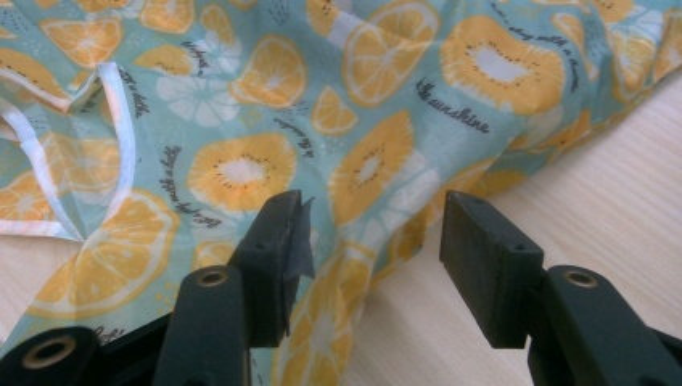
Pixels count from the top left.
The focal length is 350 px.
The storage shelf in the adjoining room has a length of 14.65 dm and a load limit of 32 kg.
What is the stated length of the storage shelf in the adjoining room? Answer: 14.65 dm
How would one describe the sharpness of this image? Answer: Somewhat soft and slightly blurry
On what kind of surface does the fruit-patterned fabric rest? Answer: A pale, wood-grained surface
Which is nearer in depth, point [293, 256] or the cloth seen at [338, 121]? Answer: point [293, 256]
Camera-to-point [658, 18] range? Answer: approx. 197 millimetres
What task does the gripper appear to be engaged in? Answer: It appears to be preparing to grasp or handle a patterned piece of fabric.
